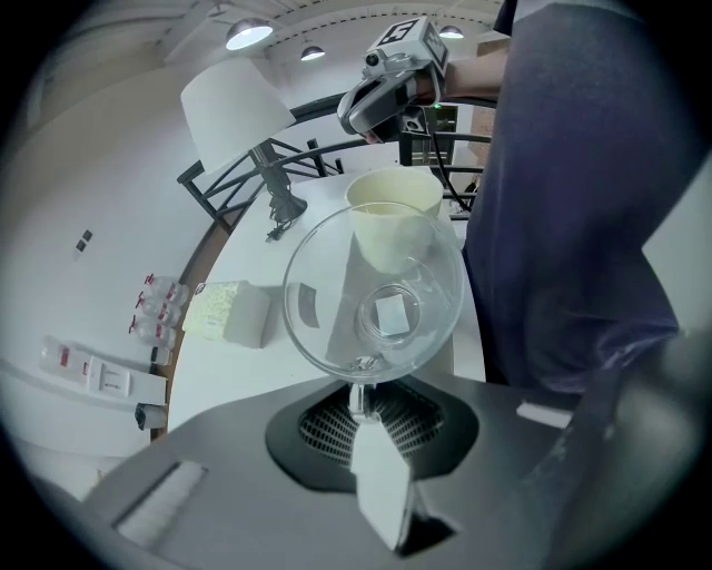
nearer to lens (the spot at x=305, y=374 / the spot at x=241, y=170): the spot at x=305, y=374
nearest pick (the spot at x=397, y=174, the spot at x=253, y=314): the spot at x=397, y=174
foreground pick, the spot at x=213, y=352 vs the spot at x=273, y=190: the spot at x=213, y=352
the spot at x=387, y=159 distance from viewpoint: 305.8 cm
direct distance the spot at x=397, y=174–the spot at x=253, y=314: 27.7 cm
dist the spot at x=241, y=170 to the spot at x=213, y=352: 297.0 cm
